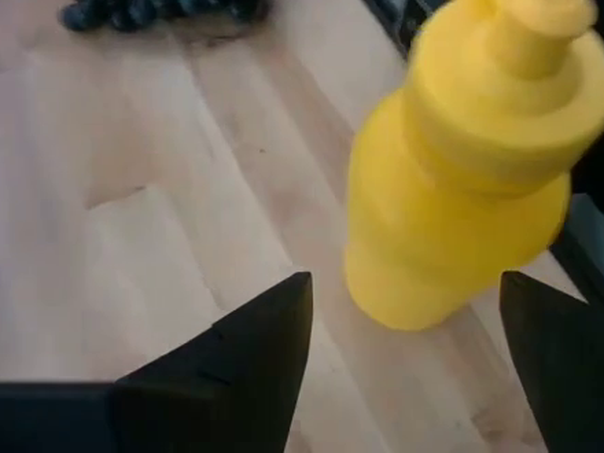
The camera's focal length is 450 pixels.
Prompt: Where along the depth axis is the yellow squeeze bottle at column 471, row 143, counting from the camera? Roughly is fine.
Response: Roughly 4 inches.

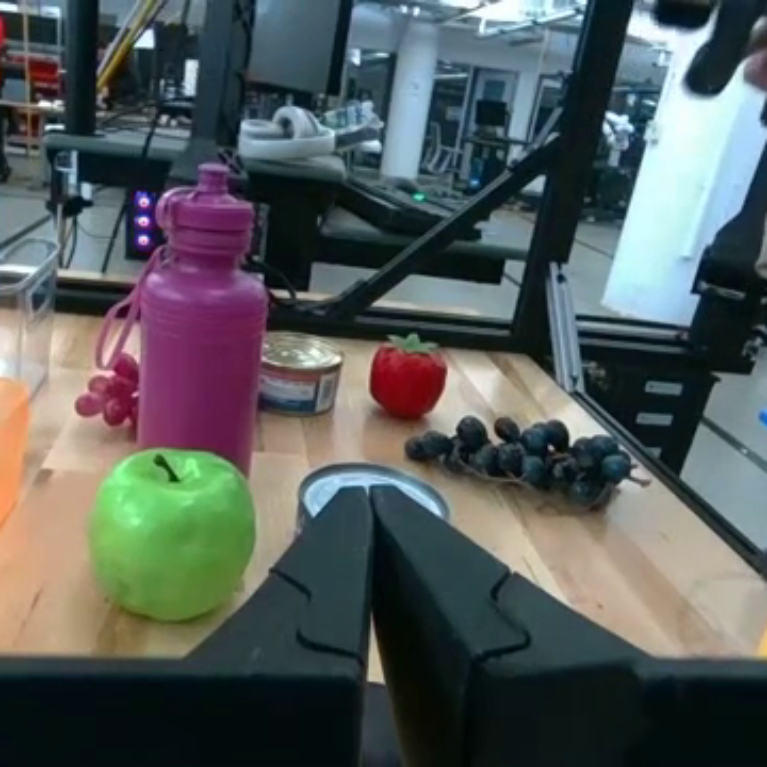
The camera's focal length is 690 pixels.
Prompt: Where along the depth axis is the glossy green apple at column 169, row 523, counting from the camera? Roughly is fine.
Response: Roughly 12 inches.

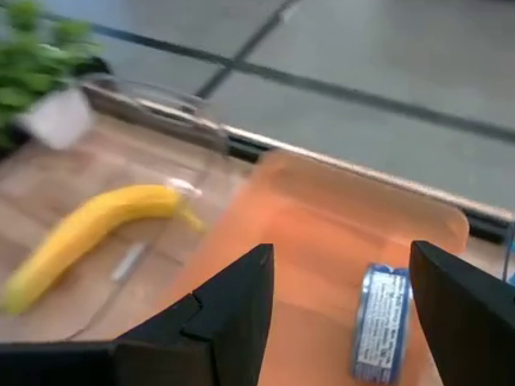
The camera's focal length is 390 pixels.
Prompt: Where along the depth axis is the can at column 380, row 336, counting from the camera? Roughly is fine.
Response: Roughly 10 inches.

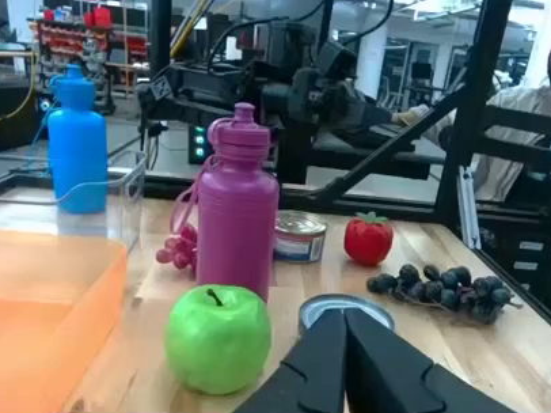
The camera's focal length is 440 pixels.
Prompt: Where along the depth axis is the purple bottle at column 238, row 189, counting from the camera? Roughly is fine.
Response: Roughly 15 inches.

